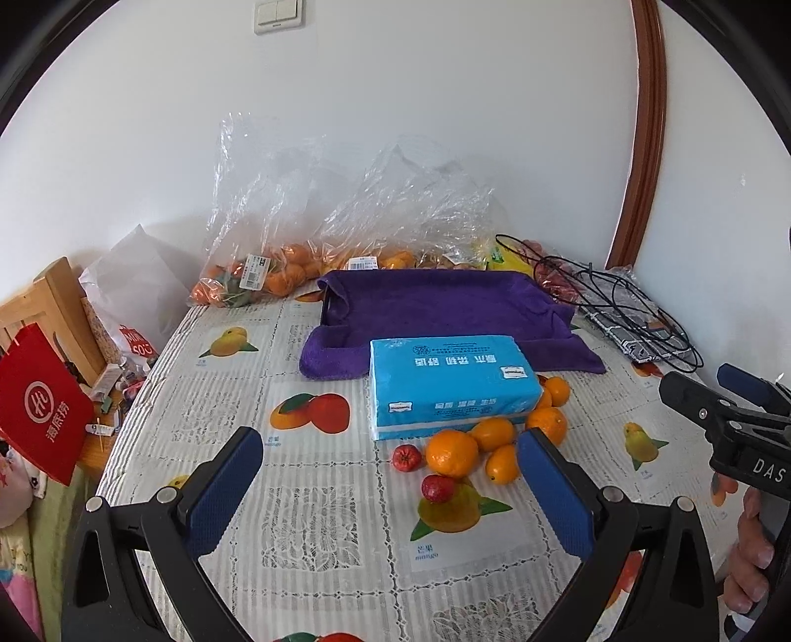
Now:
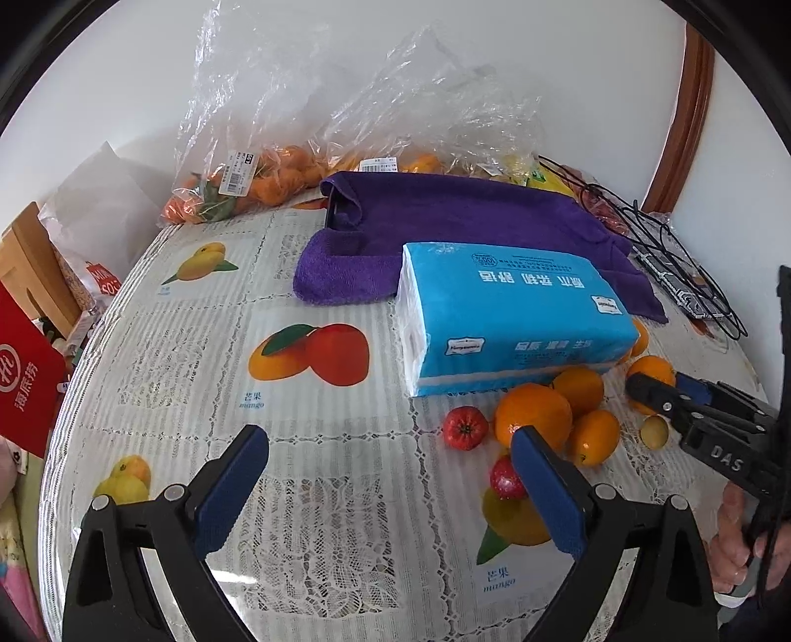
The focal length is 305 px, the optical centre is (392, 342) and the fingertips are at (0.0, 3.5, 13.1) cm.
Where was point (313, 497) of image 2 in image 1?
[311, 498]
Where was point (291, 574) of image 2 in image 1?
[294, 542]
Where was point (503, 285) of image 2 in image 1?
[430, 367]
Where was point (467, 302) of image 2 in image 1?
[403, 380]
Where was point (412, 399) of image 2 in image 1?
[376, 441]
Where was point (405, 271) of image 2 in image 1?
[371, 359]
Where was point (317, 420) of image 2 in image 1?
[315, 453]
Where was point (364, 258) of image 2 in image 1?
[346, 349]
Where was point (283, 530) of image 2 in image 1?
[290, 517]
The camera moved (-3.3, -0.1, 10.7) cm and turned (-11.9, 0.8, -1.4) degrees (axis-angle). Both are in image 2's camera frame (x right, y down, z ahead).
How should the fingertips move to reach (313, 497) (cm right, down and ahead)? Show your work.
Same point in image 1: (311, 498)
Lens distortion: too large to triangulate
Estimated depth ≈ 14.0 cm
Right of the camera ≈ -4.1 cm
Down from the camera ≈ 8.1 cm
From the fingertips = (right, down, depth) − fingertips = (-4.1, 8.1, 14.0) − (0.0, 3.5, 13.1) = (-4.1, 4.6, 0.9) cm
If I closed now, would that point be between the fingertips? no
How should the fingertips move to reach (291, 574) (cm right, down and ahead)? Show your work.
Same point in image 1: (294, 542)
Lens distortion: large, but it mostly cancels out here
Corrected for the turn = (294, 542) rotated by (11.9, -0.8, 1.4) degrees = (296, 460)
Shift in y = 460 − 574 = -114 px
Pixels from centre = 460 − 342 = 118 px
Depth = (focal length × move down − pixels from centre × move ahead) ÷ shift = (305 × (-0.1) − 118 × 10.7) ÷ (-114) = (-30.5 − 1262.6) ÷ (-114) = -1293.1 ÷ (-114) = 11.3 cm
Right of the camera ≈ -5.0 cm
Down from the camera ≈ 11.6 cm
From the fingertips = (right, down, depth) − fingertips = (-5.0, 11.6, 11.3) − (0.0, 3.5, 13.1) = (-5.0, 8.1, -1.8) cm
If I closed now, would that point be between the fingertips? no
